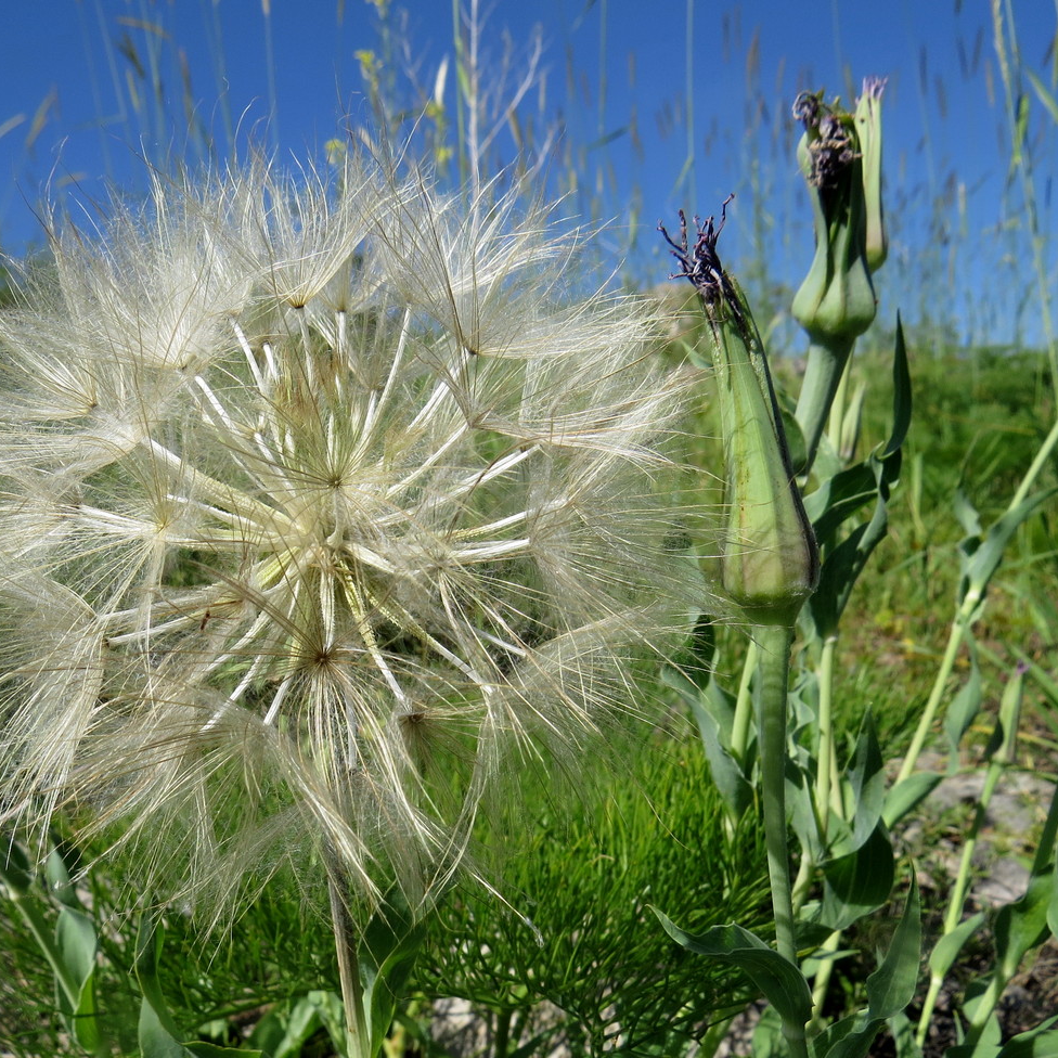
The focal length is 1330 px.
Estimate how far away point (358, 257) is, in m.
0.207
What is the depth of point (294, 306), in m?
0.206
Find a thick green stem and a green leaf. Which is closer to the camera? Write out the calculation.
Thick green stem: pixel (971, 846), depth: about 23.2 cm
Green leaf: pixel (384, 982), depth: about 17.0 cm
Comparison: 17.0 < 23.2
Closer to the camera: green leaf
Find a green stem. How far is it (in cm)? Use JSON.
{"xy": [776, 820], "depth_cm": 15.9}
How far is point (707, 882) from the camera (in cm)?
23.8
